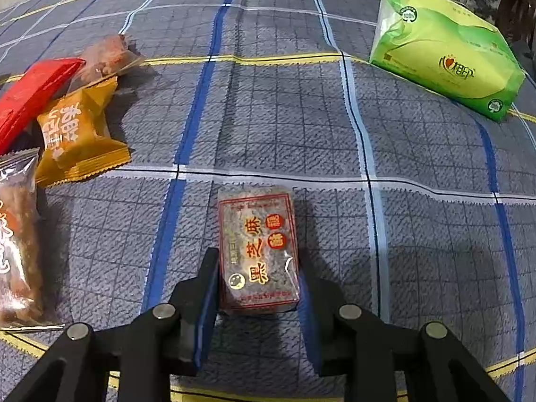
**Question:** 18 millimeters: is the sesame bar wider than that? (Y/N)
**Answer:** Y

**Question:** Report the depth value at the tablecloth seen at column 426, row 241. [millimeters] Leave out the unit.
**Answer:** 132

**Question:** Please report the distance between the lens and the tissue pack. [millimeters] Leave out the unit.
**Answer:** 172

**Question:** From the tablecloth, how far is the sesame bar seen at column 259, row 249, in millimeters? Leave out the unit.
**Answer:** 92

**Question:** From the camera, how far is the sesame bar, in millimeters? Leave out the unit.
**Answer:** 110

